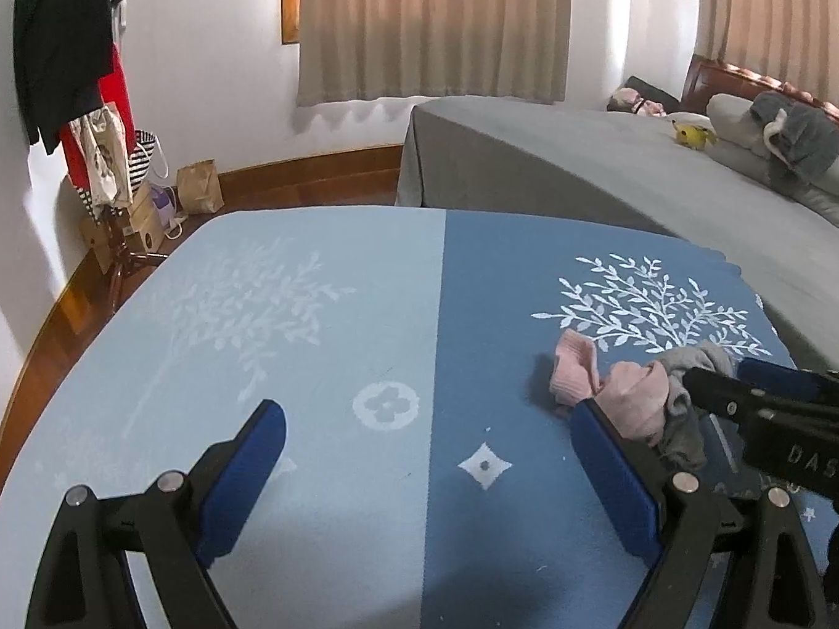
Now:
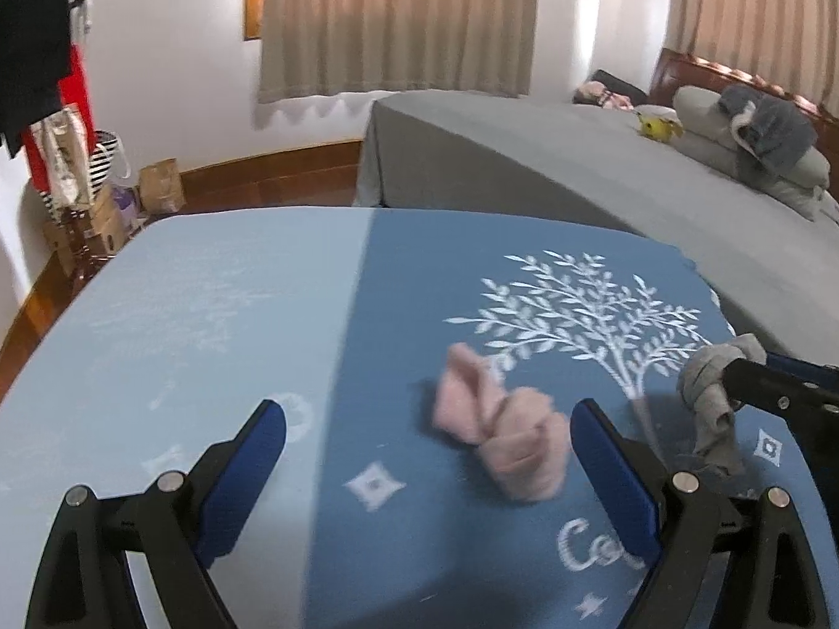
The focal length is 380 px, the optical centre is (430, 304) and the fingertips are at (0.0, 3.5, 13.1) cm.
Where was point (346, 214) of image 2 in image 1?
[418, 213]
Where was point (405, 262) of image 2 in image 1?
[484, 260]
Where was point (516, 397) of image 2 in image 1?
[621, 377]
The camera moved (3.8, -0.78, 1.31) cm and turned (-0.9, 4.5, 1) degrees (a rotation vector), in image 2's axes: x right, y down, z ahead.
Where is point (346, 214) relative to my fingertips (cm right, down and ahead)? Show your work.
Same point in image 1: (418, 213)
Lens distortion: too large to triangulate
Depth ≈ 34.7 cm
Right of the camera ≈ -8.0 cm
Down from the camera ≈ -8.6 cm
Offset = (right, down, depth) - fingertips = (-8.0, -8.6, 34.7) - (0.0, 3.5, 13.1) = (-8.0, -12.1, 21.6) cm
Would closing now pinch that exact spot? no
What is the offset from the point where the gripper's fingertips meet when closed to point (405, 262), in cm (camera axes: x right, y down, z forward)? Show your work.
Same point in image 1: (484, 260)
Lens distortion: small
Without the rotation = (484, 260) rotated by (0.9, -4.5, -1) degrees = (453, 254)
Parallax in x = 453 - 405 = 48 px
Pixels from centre = 453 - 430 = 23 px
Depth = (focal length * move right - pixels from centre * move ahead) / parallax = (380 * 3.8 - 23 * 1.31) / 48 = (1444 - 30.13) / 48 = 1413.87 / 48 = 29.5 cm
Right of the camera = (x - centre x) * depth / focal length = (405 - 430) * 29.5 / 380 = -1.9 cm
Down from the camera = (y - centre y) * depth / focal length = (262 - 304) * 29.5 / 380 = -3.3 cm
Offset = (right, down, depth) - fingertips = (-1.9, -3.3, 29.5) - (0.0, 3.5, 13.1) = (-1.9, -6.8, 16.4) cm
Would closing now pinch that exact spot? no
